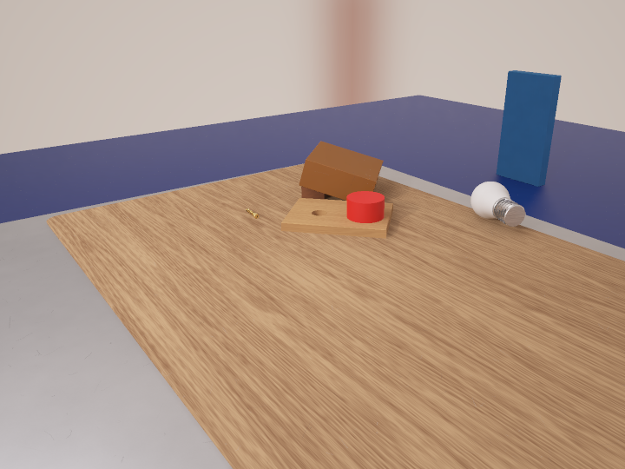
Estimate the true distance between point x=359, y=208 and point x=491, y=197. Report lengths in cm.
15.0 centimeters.
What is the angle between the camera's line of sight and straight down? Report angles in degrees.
67°.
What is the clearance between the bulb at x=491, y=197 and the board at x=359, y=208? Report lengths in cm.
9.1 centimeters.
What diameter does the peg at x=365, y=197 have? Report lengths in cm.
4.3 centimeters.
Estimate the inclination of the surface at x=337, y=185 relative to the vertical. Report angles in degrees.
0°.
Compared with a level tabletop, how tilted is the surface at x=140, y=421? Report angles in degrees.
0°.
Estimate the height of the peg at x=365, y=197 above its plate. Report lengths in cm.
2.3 centimeters.
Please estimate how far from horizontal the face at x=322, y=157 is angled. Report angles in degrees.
16°.
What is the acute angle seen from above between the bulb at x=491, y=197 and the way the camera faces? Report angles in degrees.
12°.
